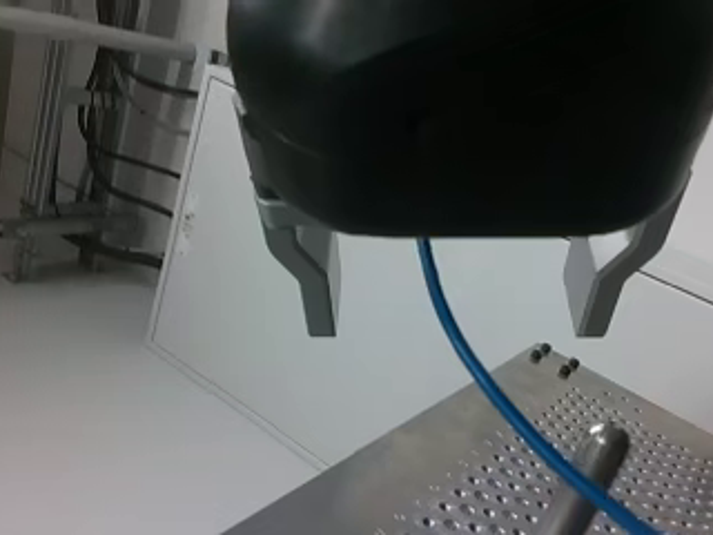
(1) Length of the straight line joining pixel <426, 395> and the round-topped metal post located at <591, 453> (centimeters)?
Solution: Just about 114.8cm.
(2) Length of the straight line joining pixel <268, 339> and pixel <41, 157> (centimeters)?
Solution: Just about 77.4cm.
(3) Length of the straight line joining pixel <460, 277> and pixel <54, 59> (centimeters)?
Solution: Just about 112.9cm.
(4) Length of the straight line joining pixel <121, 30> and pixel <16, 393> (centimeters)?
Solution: Just about 84.8cm.
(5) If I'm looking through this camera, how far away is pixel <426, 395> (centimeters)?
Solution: 129.7cm.
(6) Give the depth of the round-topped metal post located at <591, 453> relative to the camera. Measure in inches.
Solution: 6.6in or so.
